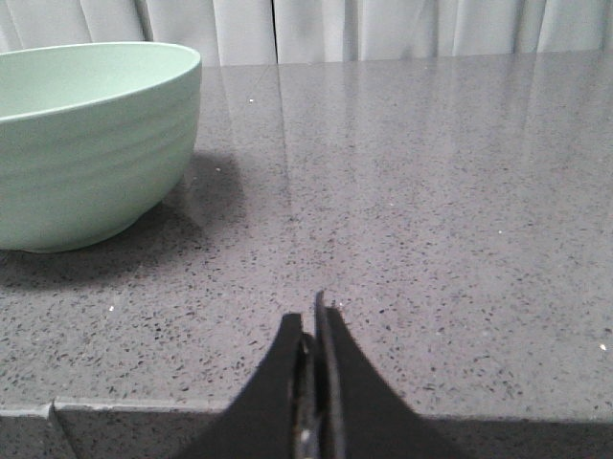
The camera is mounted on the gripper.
Q1. How far must the fingertips go to be at the bowl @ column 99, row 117 (cm)? Reply in plain English.
A1. Measured from the fingertips, the bowl is 15.8 cm away.

